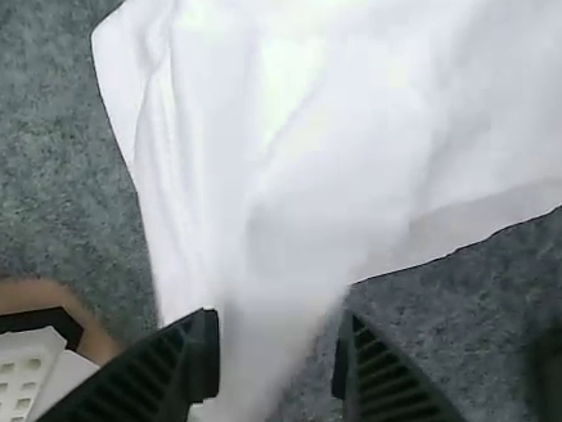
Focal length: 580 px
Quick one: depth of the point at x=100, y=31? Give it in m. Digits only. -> 0.189
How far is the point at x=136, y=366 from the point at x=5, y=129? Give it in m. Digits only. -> 0.126
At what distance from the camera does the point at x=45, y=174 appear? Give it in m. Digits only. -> 0.202
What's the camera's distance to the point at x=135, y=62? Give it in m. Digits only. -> 0.192
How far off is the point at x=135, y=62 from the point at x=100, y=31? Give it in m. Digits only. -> 0.014
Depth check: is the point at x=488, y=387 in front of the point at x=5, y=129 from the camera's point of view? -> No.
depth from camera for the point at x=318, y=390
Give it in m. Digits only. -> 0.240
